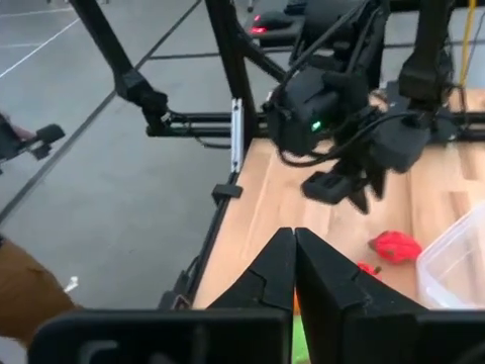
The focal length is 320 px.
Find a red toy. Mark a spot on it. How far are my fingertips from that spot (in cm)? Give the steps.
Where the fingertips would meet: pixel (297, 239), depth ~ 10.9 cm
Red toy: pixel (397, 248), depth ~ 47.8 cm
Forward = object depth - fingertip depth = 47.8 - 10.9 = 36.9 cm
Right of the fingertips ~ 18.4 cm
Down from the fingertips ~ 7.6 cm
Distance = sqrt(forward**2 + right**2 + down**2) = sqrt(36.9**2 + 18.4**2 + 7.6**2) = 41.9 cm
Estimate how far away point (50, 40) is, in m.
4.253
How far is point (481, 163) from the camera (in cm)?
60.6
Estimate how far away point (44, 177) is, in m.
2.282
